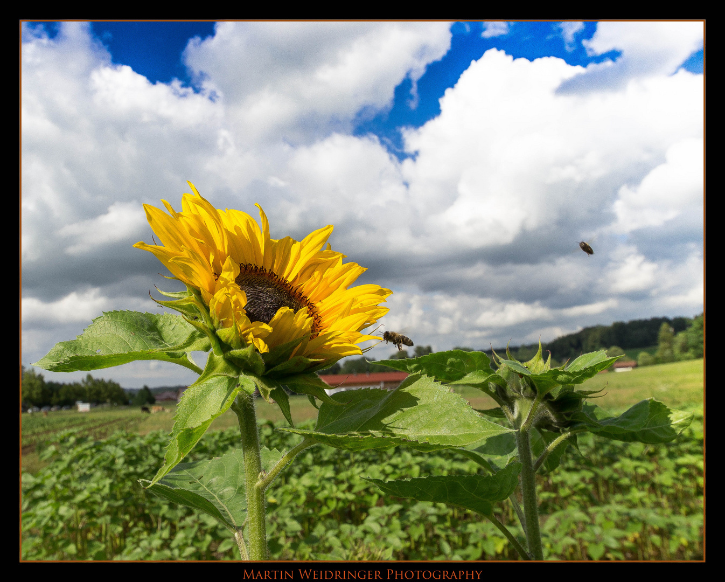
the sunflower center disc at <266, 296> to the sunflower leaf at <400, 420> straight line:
0.103 m.
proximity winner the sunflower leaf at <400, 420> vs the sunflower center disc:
The sunflower leaf.
